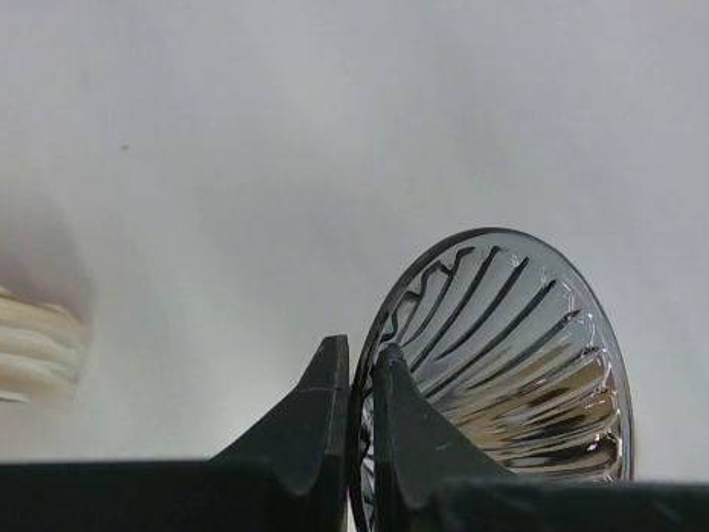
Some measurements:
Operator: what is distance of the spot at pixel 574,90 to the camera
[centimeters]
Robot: Approximately 54.0 centimeters.
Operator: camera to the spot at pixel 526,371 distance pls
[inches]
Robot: It's about 7.3 inches away.
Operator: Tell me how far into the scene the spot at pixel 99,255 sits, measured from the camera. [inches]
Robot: Looks like 16.9 inches.
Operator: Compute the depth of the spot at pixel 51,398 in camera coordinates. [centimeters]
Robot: The spot at pixel 51,398 sits about 40.9 centimeters away.
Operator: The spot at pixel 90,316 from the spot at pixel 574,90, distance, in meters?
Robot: About 0.449 meters.
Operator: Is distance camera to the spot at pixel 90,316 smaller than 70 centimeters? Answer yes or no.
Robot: Yes.
